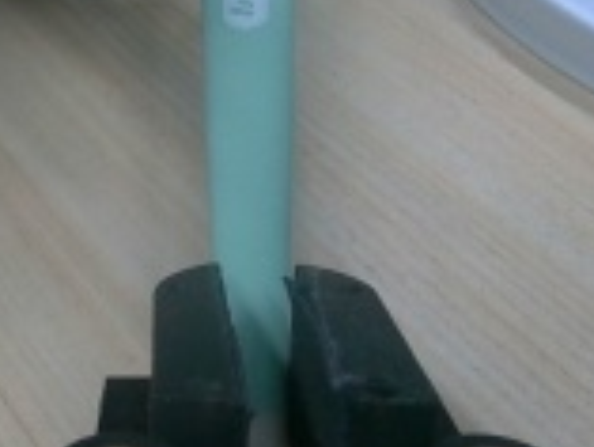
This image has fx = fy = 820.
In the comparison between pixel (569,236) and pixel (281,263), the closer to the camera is pixel (281,263).
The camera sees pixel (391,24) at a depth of 17.2 centimetres.
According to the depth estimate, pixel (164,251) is 14.3 centimetres from the camera.
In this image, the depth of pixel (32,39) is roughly 17.4 centimetres.
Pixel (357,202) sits 14.8 centimetres from the camera.
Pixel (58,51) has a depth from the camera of 17.1 centimetres.
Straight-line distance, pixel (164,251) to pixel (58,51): 5.7 centimetres.
